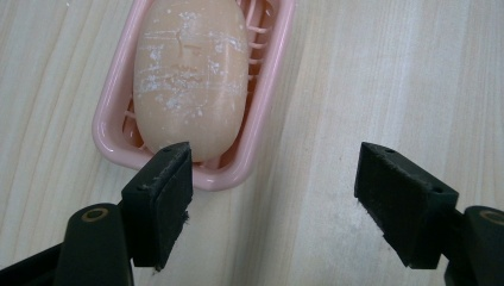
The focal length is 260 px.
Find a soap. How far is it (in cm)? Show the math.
Pixel: (191, 60)
Edge pixels: (133, 81), (246, 81)
Apparent size = 246 - 133 = 113 px
True size ≈ 5.5 cm
Distance = focal length · true size / apparent size = 260 · 5.5 / 113 = 12.7 cm
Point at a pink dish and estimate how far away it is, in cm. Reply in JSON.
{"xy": [219, 174], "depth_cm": 12.7}
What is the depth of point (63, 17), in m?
0.170
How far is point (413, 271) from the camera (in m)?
0.153
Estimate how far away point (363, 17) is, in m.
0.167
